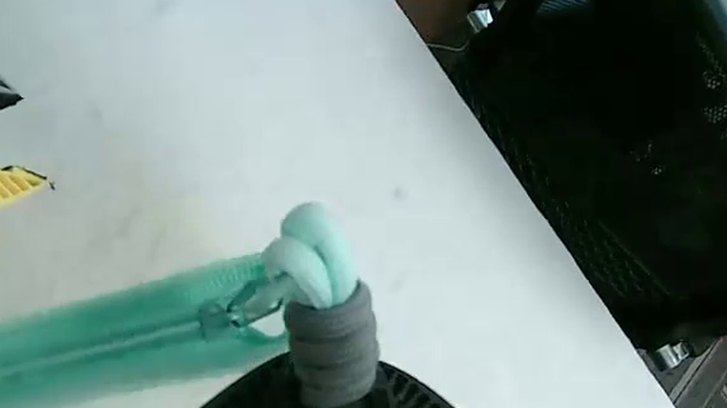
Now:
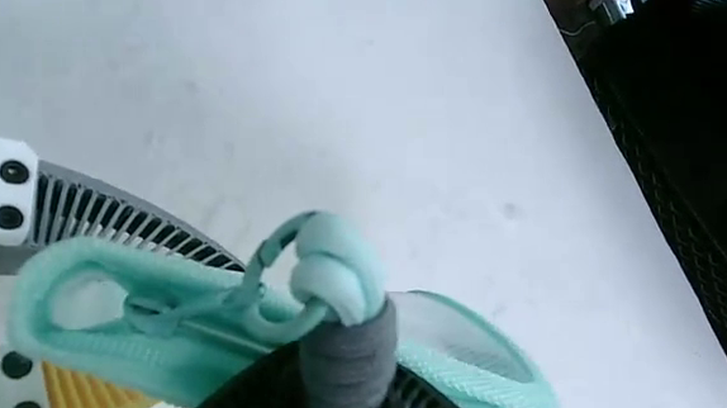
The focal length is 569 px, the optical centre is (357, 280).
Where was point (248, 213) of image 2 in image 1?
[130, 287]
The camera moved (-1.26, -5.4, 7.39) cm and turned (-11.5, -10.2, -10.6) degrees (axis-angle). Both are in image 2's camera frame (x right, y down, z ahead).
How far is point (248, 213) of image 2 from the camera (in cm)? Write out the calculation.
Match in image 1: (130, 287)
Lens distortion: small
Without the rotation = (130, 287) rotated by (11.5, 10.2, 10.6) degrees = (249, 143)
Shift in y = 143 - 213 = -70 px
Pixels from centre = 143 - 280 = -137 px
Depth = (focal length * move down - pixels from centre * move ahead) / shift = (569 * (-5.4) - (-137) * 7.39) / (-70) = (-3072.6 - (-1012.43)) / (-70) = -2060.17 / (-70) = 29.4 cm
